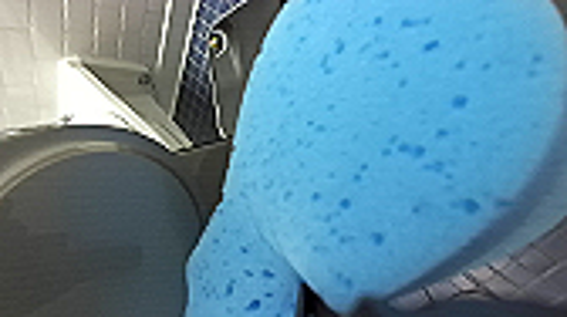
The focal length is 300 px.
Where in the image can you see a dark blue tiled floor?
(204, 75)

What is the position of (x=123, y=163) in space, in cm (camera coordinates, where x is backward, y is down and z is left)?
(-13.5, 0.1, 7.0)

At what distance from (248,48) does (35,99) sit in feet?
2.407

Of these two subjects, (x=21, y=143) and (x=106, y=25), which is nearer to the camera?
(x=21, y=143)

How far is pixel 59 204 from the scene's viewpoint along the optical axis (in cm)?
11.7

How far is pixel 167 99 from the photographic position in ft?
3.759

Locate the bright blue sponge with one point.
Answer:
(396,160)

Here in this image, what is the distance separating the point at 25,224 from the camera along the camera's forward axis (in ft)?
0.358

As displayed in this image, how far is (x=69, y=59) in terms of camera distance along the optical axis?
87.5 cm

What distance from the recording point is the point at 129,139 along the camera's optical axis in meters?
0.142

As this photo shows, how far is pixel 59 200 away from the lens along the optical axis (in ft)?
0.384

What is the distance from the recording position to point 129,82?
1.014 meters

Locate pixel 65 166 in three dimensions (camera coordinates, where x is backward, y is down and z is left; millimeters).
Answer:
(-119, 2, 85)

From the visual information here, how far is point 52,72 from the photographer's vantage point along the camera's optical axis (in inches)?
34.53

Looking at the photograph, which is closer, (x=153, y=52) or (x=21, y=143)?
(x=21, y=143)

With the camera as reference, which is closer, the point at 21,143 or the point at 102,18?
the point at 21,143

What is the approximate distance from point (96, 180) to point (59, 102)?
1040mm

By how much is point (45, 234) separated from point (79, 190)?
0.020 meters

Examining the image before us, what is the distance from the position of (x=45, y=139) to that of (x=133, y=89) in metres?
1.030
